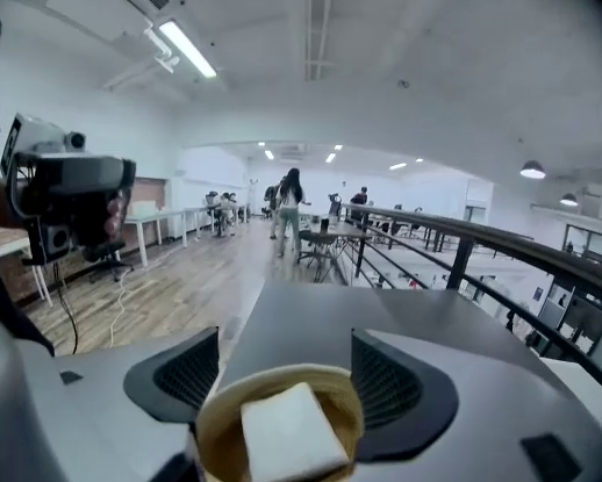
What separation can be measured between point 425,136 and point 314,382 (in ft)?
14.387

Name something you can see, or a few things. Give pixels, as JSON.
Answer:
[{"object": "round tan container", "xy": [208, 447]}]

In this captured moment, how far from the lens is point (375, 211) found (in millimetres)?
1817

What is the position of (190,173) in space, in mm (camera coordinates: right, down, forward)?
(-2857, -1794, 3902)

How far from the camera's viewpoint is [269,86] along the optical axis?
9.344 ft

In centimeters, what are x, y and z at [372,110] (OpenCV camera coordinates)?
(142.7, -252.1, 288.8)

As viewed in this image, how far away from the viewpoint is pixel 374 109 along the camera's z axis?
287.6 cm

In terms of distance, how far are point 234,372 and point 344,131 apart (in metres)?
3.828

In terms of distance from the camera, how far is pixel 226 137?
3.201 meters

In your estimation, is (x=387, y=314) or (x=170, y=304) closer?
(x=387, y=314)

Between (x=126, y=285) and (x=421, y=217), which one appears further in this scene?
(x=126, y=285)

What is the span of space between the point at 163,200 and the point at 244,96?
297.7 centimetres

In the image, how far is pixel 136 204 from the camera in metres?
2.135

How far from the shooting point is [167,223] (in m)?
3.554

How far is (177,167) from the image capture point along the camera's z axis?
10.954 feet

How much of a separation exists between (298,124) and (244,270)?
9.550 ft

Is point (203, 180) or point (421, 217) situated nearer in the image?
point (421, 217)

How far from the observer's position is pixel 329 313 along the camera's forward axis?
47.8 centimetres
